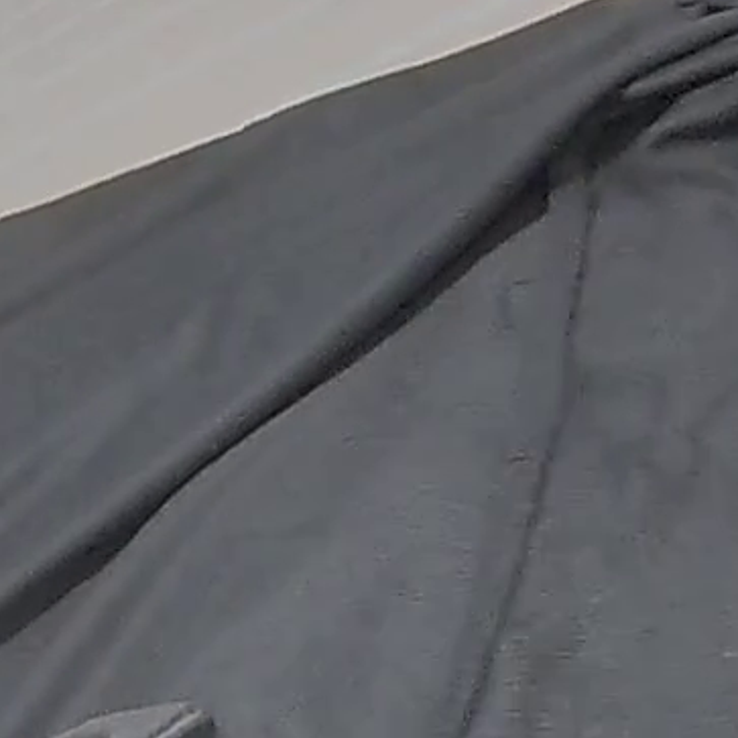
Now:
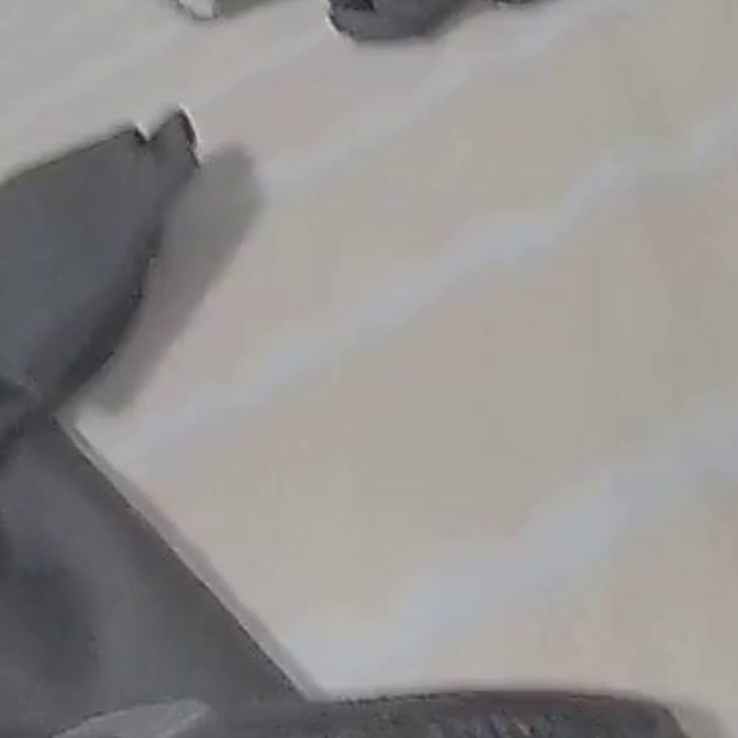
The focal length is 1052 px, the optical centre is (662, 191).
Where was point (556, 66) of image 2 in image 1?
out of view
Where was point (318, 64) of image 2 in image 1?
out of view
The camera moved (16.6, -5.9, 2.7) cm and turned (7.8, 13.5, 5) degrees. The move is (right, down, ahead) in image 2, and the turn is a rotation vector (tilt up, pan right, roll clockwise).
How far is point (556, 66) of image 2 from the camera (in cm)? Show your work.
In image 1: out of view, so can't triangulate
Depth by eye ≈ 27.7 cm
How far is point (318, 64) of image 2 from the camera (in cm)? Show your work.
In image 1: out of view, so can't triangulate
Depth by eye ≈ 32.8 cm
